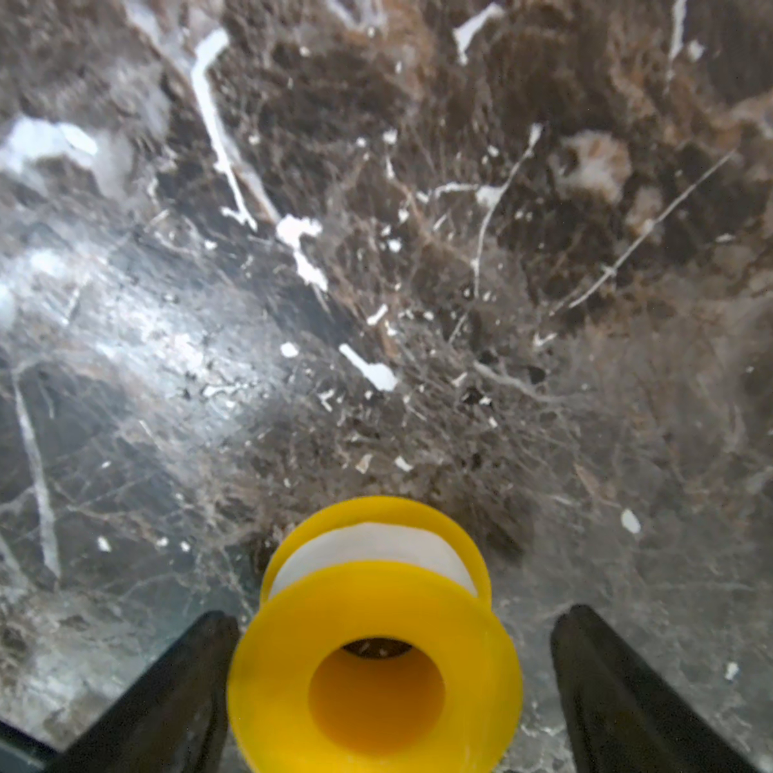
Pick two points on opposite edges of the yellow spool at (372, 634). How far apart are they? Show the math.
Real size ~ 5.0 cm
Opposite edges: (244, 634), (507, 634)
Apparent size = 507 - 244 = 263 px
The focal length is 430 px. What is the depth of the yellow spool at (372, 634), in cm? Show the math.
Depth = focal length * real size / apparent size = 430 * 5.0 / 263 = 8.2 cm
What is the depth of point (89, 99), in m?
0.08
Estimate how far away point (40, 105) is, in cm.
8.1
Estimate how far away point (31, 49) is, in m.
0.08
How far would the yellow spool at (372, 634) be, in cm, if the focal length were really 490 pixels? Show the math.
Depth = focal length * real size / apparent size = 490 * 5.0 / 263 = 9.3 cm
